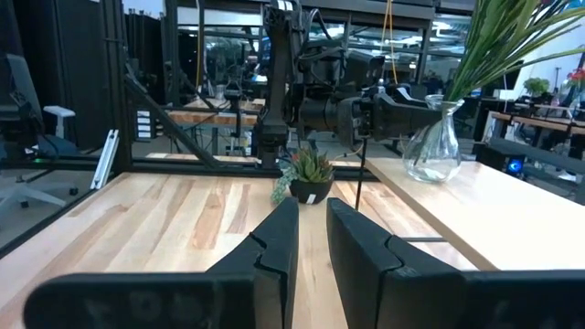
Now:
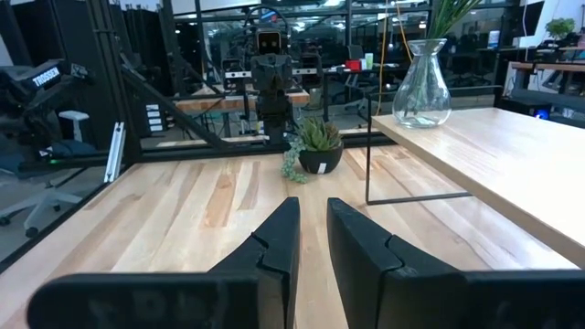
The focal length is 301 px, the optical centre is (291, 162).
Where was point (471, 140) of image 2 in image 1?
[456, 194]
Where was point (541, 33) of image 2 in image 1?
[519, 88]
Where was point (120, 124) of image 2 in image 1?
[114, 132]
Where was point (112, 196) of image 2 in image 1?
[98, 204]
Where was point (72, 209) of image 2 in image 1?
[55, 215]
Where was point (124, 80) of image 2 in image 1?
[126, 90]
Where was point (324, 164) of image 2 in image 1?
[313, 195]
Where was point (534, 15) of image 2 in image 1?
[514, 72]
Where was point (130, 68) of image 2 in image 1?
[133, 79]
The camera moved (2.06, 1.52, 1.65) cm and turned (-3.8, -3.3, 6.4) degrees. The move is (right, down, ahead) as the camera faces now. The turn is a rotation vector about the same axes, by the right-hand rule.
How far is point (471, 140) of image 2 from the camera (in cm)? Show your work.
Same point in image 1: (456, 194)
Lens distortion: small
Without the rotation = (456, 194) rotated by (3.8, 3.3, -6.4) degrees = (480, 155)
Shift in y = 155 − 140 = 15 px
Pixels from centre = 155 − 162 = -7 px
Depth = (focal length × move down − pixels from centre × move ahead) ÷ shift = (301 × 1.52 − (-7) × 1.65) ÷ 15 = (457.52 − (-11.55)) ÷ 15 = 469.07 ÷ 15 = 31.3 cm
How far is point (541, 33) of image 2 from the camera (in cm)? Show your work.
Same point in image 1: (519, 88)
Lens distortion: small
Without the rotation = (519, 88) rotated by (3.8, 3.3, -6.4) degrees = (541, 34)
Shift in y = 34 − 33 = 1 px, too small to triangulate
Estimated depth ≈ 303.2 cm
